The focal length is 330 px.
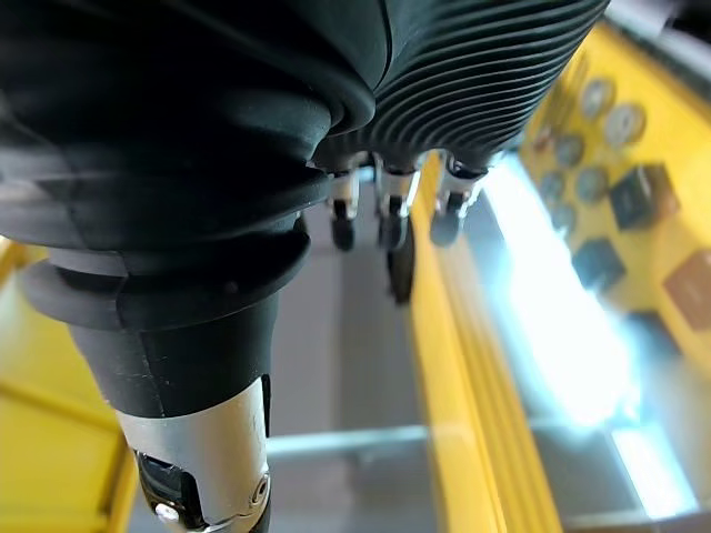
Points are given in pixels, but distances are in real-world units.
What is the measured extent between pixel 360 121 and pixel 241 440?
3.13 inches

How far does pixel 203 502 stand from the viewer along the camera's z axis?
0.079 metres

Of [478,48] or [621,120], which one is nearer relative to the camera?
[478,48]

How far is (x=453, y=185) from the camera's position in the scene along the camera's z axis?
0.512 feet

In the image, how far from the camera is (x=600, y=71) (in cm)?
71.7

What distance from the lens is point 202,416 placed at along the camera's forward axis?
0.235 feet

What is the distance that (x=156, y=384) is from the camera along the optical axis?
65 mm

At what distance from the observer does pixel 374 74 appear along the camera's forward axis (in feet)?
0.234

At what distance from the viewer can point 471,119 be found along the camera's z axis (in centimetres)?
10.2

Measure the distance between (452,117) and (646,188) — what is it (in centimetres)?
75.6

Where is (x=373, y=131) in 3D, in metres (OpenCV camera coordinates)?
(0.008, -0.047, 0.107)

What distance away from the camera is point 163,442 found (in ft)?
0.235

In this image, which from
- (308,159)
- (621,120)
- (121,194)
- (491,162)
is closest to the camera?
(121,194)

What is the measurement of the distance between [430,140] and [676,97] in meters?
0.744

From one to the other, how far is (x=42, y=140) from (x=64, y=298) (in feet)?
0.080

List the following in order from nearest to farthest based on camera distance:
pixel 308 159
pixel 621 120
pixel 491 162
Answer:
pixel 308 159 → pixel 491 162 → pixel 621 120

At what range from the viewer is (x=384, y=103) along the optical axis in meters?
0.093

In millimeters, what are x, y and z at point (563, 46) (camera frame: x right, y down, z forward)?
(50, -55, 78)

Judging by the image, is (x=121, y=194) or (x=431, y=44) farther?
(x=431, y=44)

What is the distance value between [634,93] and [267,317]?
882 millimetres

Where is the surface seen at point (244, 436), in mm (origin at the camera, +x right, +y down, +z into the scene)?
(-25, 37, 80)

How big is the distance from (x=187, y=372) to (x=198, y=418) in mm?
13

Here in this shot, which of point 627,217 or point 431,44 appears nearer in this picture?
point 431,44
